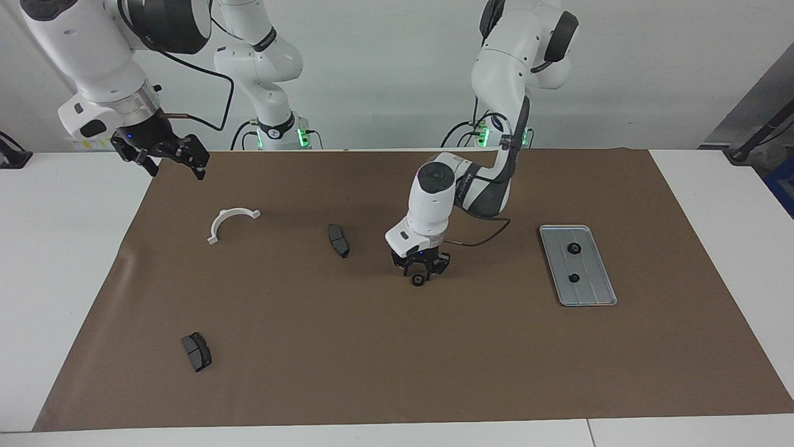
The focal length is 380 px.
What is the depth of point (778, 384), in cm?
84.7
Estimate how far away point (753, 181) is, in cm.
120.7
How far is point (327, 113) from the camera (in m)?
1.881
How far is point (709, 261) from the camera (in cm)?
102.7
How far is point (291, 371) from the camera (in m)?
0.835
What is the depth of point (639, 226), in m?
1.083
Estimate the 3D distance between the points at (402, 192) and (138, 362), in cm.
77.1
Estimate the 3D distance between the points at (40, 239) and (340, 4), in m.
1.239
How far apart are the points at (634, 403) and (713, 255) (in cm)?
51.7
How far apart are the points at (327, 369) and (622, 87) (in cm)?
187.4
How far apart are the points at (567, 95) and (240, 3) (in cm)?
152.6
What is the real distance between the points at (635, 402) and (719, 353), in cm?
26.3
